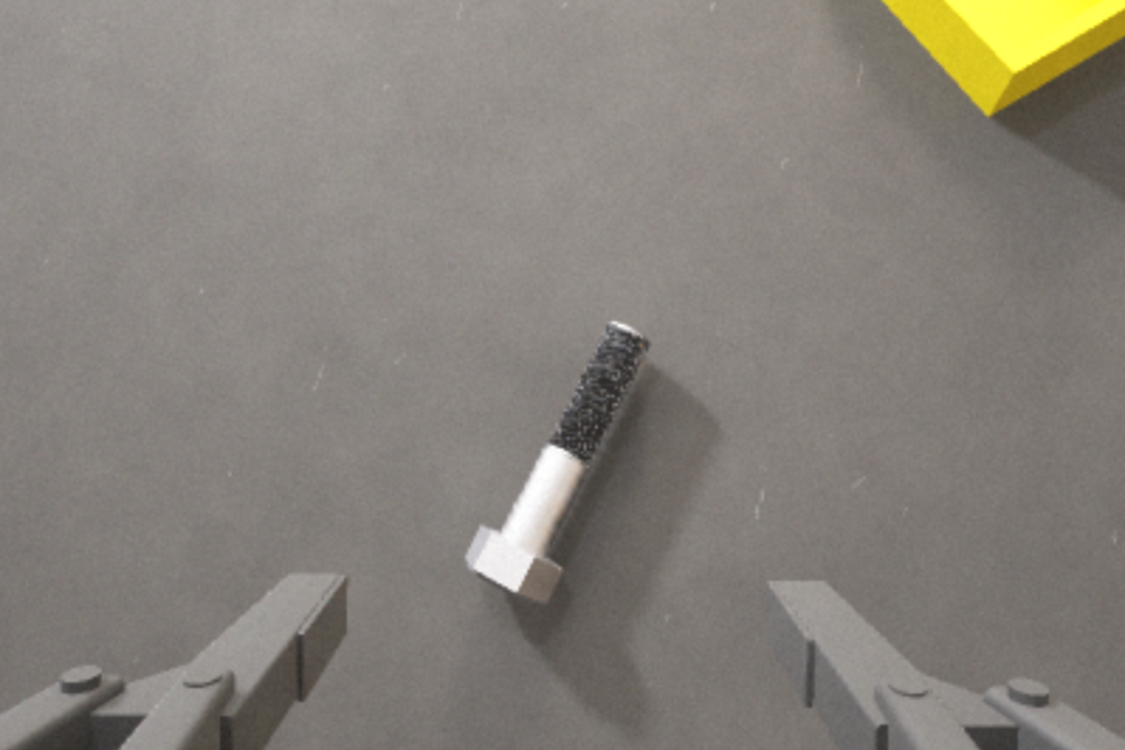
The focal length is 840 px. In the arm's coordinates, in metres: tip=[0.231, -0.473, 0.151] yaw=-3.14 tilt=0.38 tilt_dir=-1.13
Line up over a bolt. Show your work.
Bolt: at (559, 475)
Where the gripper would land: (635, 595)
Error right in the picture ≈ -0.026 m
Error up in the picture ≈ 0.042 m
Picture right, in the arm's axes = (cos(yaw), sin(yaw)) = (cos(-3.14), sin(-3.14)) = (-1.000, -0.002)
Picture up, in the arm's axes = (-sin(yaw), cos(yaw)) = (0.002, -1.000)
Move = error right × picture right + error up × picture up = -0.026 × (-1.000, -0.002) + 0.042 × (0.002, -1.000) = (0.026, -0.042) m
Goal = tip + move = (0.231, -0.473) + (0.026, -0.042) = (0.257, -0.515) m
Length of the move = √(0.026² + (-0.042)²) = 0.049 m
Already lined up (within 0.02 m)? 0.049 ≥ 0.02, so no
